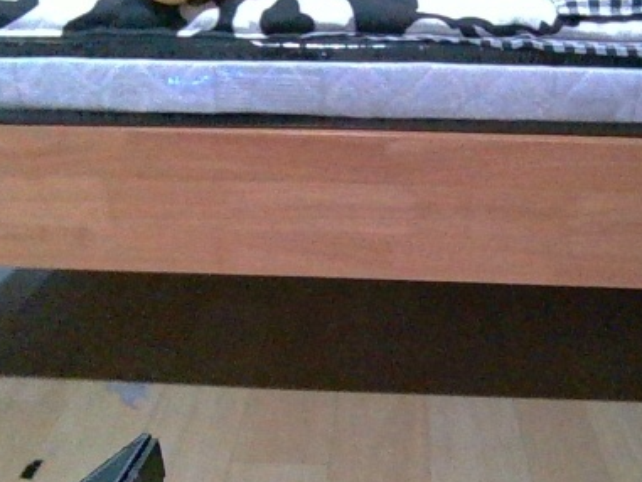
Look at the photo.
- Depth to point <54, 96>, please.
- 753 mm.
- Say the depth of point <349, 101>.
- 717 mm.
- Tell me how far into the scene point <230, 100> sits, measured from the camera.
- 728 mm.
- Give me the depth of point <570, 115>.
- 695 mm.
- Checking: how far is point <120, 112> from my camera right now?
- 752 mm.
